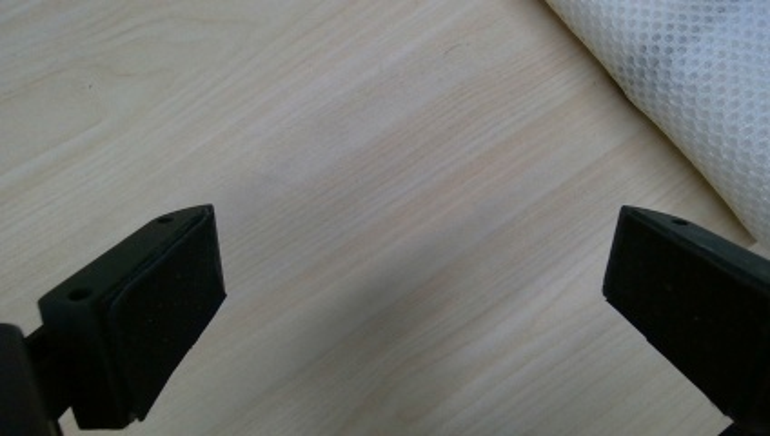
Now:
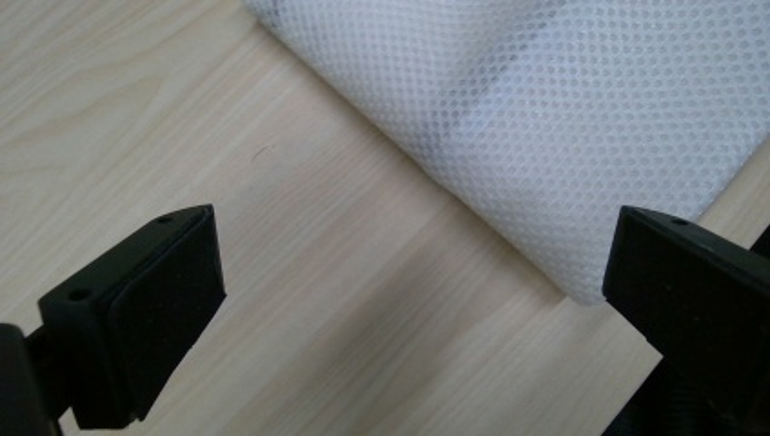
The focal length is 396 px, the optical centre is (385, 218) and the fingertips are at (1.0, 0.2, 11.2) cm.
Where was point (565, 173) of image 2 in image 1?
out of view
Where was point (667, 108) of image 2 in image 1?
out of view
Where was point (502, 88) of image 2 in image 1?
[741, 18]
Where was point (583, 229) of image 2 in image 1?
out of view
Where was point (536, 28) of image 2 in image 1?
out of view
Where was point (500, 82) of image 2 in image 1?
[740, 12]
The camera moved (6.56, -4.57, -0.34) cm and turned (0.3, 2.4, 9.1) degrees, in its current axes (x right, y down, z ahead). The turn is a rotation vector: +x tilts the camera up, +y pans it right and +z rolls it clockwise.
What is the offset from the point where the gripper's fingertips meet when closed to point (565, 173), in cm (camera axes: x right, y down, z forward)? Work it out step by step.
In image 1: out of view, so can't triangulate
Depth by eye: about 15.4 cm
Right of the camera = (x - centre x) * depth / focal length = (565 - 385) * 15.4 / 396 = 7.0 cm
Down from the camera = (y - centre y) * depth / focal length = (173 - 218) * 15.4 / 396 = -1.8 cm
Offset = (right, down, depth) - fingertips = (7.0, -1.8, 15.4) - (1.0, 0.2, 11.2) = (6.0, -2.0, 4.2) cm
Between the fingers? no
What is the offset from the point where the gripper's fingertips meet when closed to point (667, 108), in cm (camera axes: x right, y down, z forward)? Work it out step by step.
In image 1: out of view, so can't triangulate
Depth by eye: about 16.0 cm
Right of the camera = (x - centre x) * depth / focal length = (667 - 385) * 16.0 / 396 = 11.4 cm
Down from the camera = (y - centre y) * depth / focal length = (108 - 218) * 16.0 / 396 = -4.4 cm
Offset = (right, down, depth) - fingertips = (11.4, -4.4, 16.0) - (1.0, 0.2, 11.2) = (10.4, -4.6, 4.8) cm
Between the fingers? no
